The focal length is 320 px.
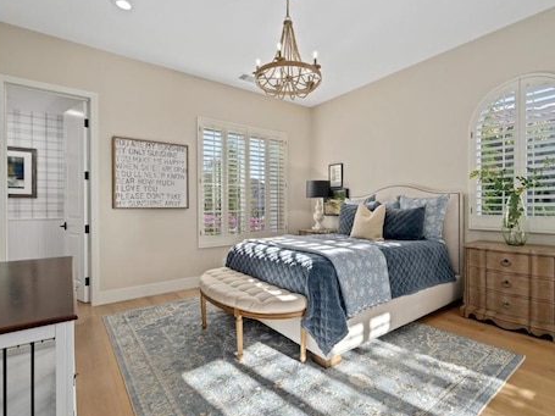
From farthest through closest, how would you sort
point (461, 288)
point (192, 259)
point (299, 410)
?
1. point (192, 259)
2. point (461, 288)
3. point (299, 410)

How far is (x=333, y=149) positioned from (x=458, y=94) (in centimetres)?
204

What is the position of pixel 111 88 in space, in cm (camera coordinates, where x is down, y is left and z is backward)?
(-136, 186, -376)

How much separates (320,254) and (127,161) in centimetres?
267

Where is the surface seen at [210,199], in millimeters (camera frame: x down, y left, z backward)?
(-119, 888, -4408)

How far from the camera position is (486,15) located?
2771mm

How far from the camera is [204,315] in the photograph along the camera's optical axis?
2.85m

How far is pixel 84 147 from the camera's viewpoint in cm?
369

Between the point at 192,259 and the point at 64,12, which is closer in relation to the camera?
the point at 64,12

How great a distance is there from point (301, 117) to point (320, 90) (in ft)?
2.49

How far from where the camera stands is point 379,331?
2.45m

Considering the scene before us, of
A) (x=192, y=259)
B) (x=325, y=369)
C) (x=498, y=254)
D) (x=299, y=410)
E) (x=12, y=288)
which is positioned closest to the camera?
(x=12, y=288)

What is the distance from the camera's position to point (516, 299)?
2.52 m

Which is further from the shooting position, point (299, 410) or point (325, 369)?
point (325, 369)

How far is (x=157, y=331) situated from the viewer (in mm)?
2843

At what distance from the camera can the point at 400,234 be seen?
3.28 metres

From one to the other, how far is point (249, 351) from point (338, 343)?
0.67m

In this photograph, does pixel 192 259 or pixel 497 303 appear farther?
pixel 192 259

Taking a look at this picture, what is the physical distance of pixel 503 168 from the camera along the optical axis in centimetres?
295

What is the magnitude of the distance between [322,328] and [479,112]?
275cm

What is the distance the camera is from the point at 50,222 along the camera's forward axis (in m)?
5.14

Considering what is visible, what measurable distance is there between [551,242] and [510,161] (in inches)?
32.1

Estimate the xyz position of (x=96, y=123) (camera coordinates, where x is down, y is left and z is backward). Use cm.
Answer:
(-93, 197, -366)
